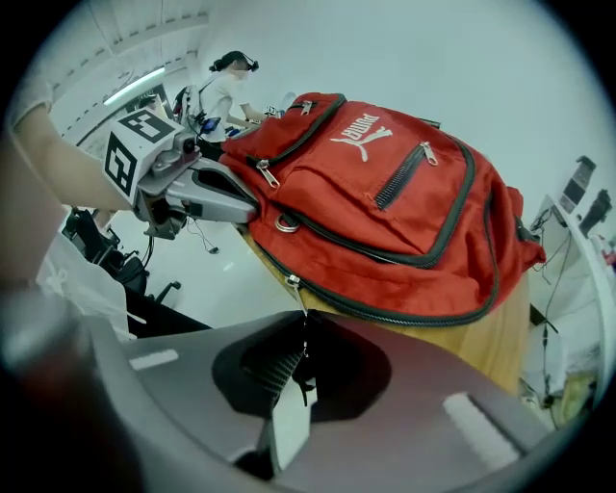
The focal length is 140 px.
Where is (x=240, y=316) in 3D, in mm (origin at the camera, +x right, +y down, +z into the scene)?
(-582, 621, 1090)

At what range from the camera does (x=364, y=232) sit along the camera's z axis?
115 millimetres

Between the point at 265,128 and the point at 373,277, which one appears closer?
the point at 373,277

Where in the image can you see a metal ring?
(286, 224)

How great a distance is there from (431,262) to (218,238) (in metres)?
1.716

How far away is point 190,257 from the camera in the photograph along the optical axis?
4.647ft

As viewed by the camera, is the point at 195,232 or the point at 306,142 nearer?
the point at 306,142

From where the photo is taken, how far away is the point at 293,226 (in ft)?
0.554

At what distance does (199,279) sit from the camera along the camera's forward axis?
1.292 metres

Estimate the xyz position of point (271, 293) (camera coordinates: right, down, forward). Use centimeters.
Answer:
(-29.9, 40.7, 112.4)

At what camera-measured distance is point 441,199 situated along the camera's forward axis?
0.104 meters

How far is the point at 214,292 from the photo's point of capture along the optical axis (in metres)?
1.213

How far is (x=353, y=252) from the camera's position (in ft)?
0.409

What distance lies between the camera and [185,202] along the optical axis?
4.72 inches

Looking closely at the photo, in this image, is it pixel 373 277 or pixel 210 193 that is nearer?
pixel 373 277

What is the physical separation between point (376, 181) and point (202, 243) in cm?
185.5

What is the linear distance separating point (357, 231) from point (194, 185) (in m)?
0.173

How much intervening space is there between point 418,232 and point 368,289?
0.213 feet
